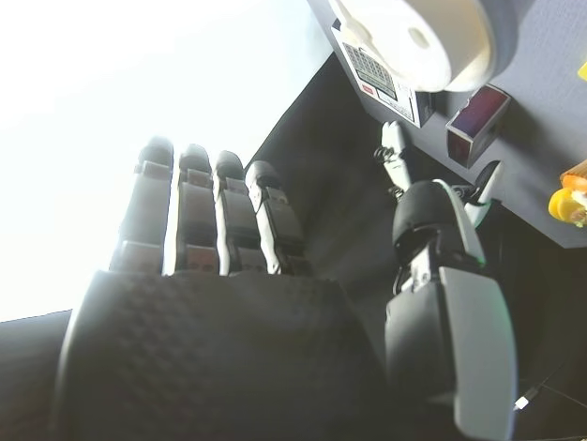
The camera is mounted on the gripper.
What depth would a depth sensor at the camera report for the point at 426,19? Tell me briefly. Estimated at 13.5 cm.
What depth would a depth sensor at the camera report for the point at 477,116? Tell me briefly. Estimated at 43.4 cm.
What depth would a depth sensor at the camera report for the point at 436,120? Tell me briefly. Estimated at 65.6 cm.
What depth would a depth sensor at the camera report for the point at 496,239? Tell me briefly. Estimated at 77.4 cm.
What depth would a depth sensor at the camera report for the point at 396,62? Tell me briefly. Estimated at 19.3 cm.
